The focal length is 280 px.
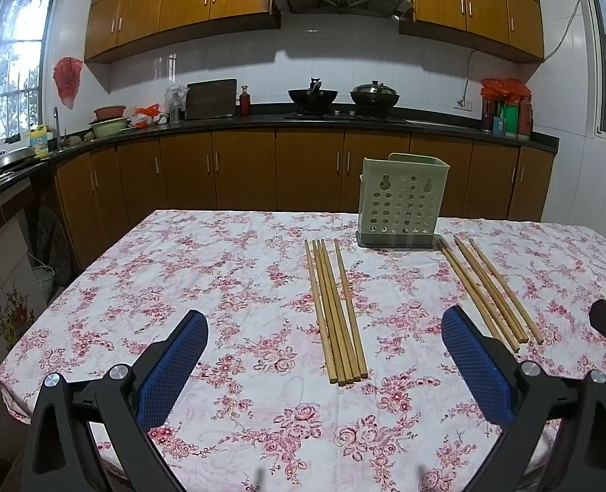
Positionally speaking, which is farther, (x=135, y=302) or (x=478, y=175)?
(x=478, y=175)

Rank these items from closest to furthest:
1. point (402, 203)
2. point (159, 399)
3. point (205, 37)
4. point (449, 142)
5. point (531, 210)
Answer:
point (159, 399), point (402, 203), point (449, 142), point (531, 210), point (205, 37)

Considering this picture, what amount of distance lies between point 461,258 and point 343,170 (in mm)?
1218

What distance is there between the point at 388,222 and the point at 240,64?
197.8 centimetres

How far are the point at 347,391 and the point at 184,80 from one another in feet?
7.797

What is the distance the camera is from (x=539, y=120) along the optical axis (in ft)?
4.673

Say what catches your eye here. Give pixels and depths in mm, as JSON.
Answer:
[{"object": "counter", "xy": [372, 122], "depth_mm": 1436}]

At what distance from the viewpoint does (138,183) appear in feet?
5.426

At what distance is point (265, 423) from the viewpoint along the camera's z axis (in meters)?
0.190

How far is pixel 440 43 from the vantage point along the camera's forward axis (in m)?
1.547

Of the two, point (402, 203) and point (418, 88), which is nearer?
point (402, 203)

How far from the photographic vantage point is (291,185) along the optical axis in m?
1.602

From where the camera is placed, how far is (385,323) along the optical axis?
292mm

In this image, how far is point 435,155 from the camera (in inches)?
57.11

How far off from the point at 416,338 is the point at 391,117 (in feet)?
5.861

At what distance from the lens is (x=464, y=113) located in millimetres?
1781

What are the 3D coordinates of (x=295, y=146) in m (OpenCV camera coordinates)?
(-0.044, -0.549, 1.496)

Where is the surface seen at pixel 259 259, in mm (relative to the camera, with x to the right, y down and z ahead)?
(-64, 20, 414)
